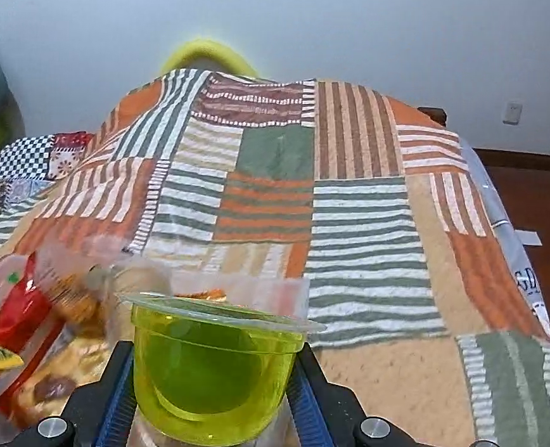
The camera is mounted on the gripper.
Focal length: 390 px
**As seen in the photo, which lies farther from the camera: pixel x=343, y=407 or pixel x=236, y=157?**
Pixel x=236, y=157

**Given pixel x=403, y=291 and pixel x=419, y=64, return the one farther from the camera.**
Pixel x=419, y=64

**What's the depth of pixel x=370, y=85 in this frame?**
142.0 cm

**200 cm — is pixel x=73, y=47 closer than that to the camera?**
Yep

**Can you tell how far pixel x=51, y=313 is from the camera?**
22.8 cm

